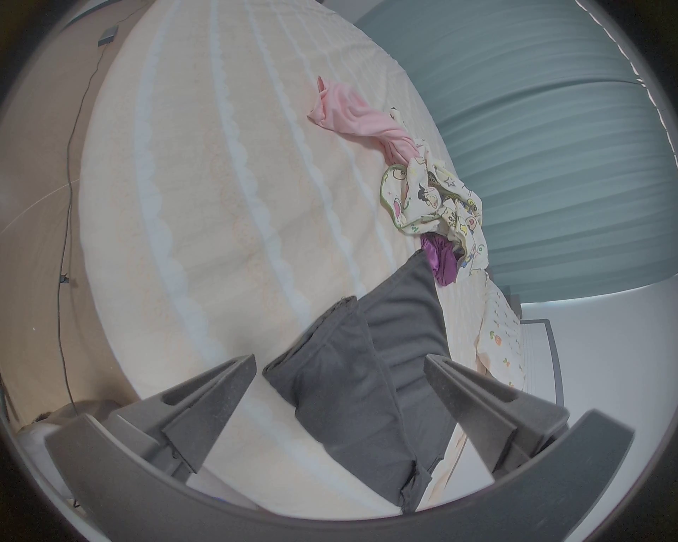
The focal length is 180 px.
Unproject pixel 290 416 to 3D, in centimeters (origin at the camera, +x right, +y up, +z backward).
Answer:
(-4.1, -12.5, -13.0)

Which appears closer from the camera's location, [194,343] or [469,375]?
[469,375]

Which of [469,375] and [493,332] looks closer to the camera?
[469,375]

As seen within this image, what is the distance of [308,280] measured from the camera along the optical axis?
6.45 inches

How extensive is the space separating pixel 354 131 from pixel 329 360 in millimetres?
287

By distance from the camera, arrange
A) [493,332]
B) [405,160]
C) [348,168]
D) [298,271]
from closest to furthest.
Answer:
[298,271] < [348,168] < [405,160] < [493,332]

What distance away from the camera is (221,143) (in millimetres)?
119

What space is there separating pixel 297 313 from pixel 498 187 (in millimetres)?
1657

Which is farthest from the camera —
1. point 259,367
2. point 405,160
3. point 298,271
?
point 405,160

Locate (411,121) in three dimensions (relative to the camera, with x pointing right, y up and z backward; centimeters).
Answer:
(23.8, 48.9, -47.0)

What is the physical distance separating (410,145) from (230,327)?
356 mm

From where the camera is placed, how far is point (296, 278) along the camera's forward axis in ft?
0.52

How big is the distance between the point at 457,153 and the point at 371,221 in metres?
1.52

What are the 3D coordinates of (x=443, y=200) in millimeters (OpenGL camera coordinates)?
(211, 144, -323)

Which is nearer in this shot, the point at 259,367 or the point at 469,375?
the point at 469,375

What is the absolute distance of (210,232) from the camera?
113 mm

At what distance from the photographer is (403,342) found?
9.62 inches

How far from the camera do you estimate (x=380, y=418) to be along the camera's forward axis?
7.63 inches

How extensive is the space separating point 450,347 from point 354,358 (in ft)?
1.18

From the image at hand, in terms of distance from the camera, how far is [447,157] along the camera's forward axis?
839mm

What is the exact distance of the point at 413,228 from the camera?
28.7 cm

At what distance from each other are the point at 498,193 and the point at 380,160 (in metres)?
1.43

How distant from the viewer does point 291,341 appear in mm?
145
